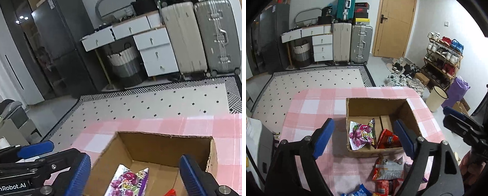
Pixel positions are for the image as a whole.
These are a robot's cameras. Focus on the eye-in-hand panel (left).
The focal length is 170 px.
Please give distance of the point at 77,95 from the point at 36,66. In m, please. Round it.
1.0

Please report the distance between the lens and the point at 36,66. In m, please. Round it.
2.7

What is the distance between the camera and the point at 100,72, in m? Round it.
2.4

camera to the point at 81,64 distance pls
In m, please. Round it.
2.2

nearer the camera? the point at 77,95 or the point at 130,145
point at 130,145

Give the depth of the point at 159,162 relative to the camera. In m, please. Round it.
0.3

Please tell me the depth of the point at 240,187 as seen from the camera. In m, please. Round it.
0.2

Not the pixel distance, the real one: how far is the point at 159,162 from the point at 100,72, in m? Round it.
2.1

